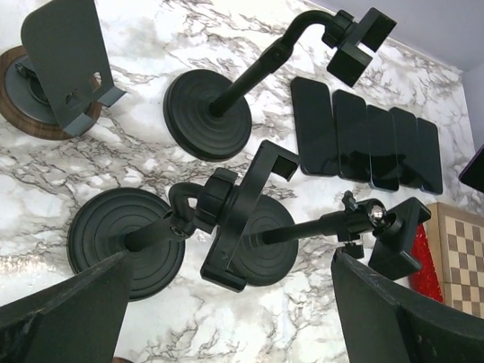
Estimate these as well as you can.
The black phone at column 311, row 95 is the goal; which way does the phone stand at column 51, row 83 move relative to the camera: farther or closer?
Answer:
Farther
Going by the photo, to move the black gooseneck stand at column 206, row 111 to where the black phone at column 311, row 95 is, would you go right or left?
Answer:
Right
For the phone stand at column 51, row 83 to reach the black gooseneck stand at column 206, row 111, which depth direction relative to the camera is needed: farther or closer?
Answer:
Farther
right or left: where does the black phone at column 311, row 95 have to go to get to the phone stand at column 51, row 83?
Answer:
Left
